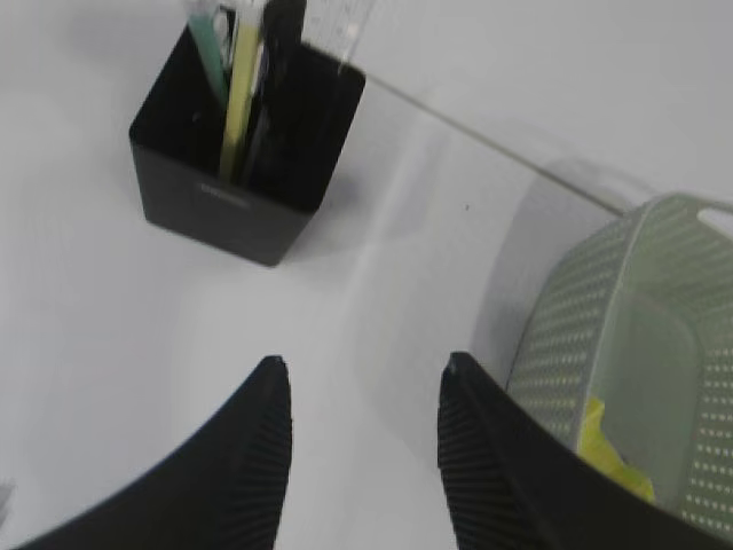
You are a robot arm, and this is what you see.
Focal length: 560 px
The spot at column 190, row 447 sits three inches from the camera.
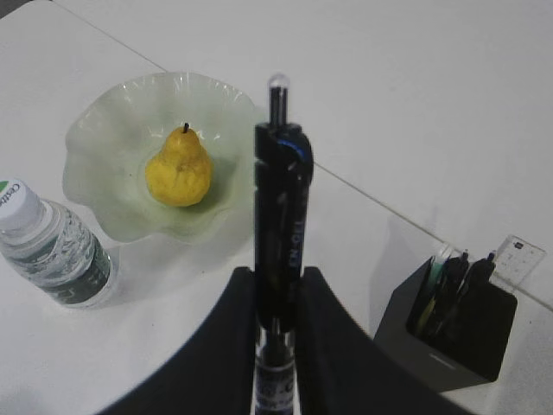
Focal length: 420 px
The spot at column 451, row 360 sits thirteen inches from the camera.
